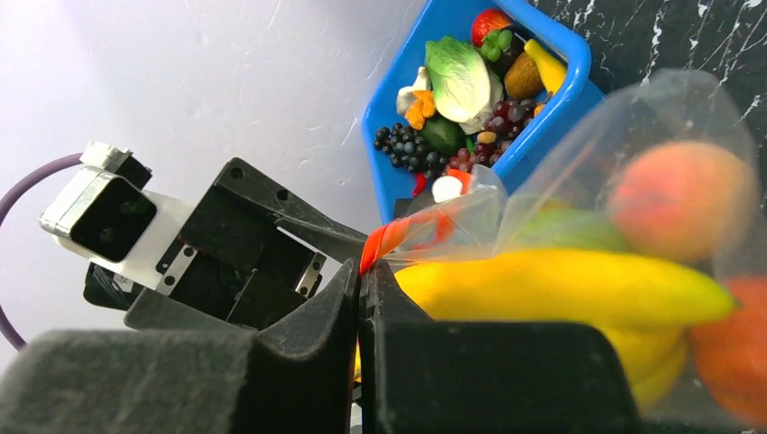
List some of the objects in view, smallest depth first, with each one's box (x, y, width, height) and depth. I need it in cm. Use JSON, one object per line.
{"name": "blue plastic bin", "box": [363, 0, 241, 223], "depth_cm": 31.5}
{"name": "dark grape bunch", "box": [443, 99, 93, 74], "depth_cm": 45.0}
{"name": "yellow banana", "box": [524, 39, 43, 55], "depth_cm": 45.3}
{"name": "brown kiwi", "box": [504, 52, 40, 48], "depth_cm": 49.4}
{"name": "purple eggplant", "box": [479, 24, 50, 54], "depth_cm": 51.8}
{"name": "green lettuce", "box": [425, 36, 66, 87], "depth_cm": 53.2}
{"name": "red apple", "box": [471, 9, 41, 38], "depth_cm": 57.4}
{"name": "green avocado", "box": [420, 113, 46, 43], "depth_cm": 57.8}
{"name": "dark grape bunch", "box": [373, 122, 76, 57], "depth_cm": 59.8}
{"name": "white mushroom", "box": [396, 66, 35, 50], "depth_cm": 66.0}

